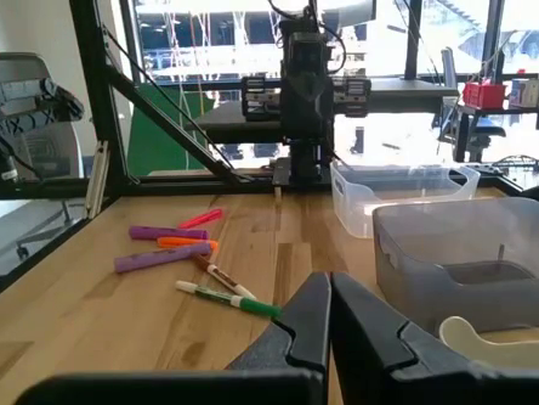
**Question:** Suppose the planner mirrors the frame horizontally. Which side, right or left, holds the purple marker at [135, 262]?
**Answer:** Right

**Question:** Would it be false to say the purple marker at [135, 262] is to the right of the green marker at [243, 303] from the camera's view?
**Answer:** Yes

